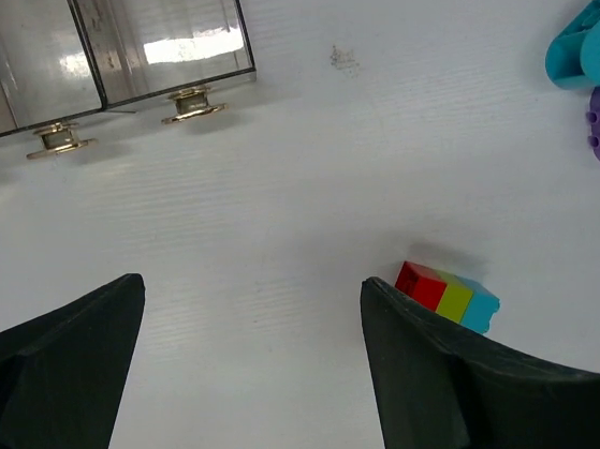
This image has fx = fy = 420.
### If the lime green lego at (457, 295) tows the brass knob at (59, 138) behind it, which way is the pair heading in the image, left or right?
Right.

### Wedging a spacer between the small red plastic brick at (420, 283) and the brass knob, should it be placed just left or right of the small red plastic brick at (420, 283) in the image?
Left.

### After a quarter turn to the left, which edge would the lime green lego at (457, 295) be closer to, the bottom or top?
Top.

### If this photo were rotated 180 degrees, which would then sit nearer the top edge, the brass knob or the small red plastic brick at (420, 283)?
The small red plastic brick.

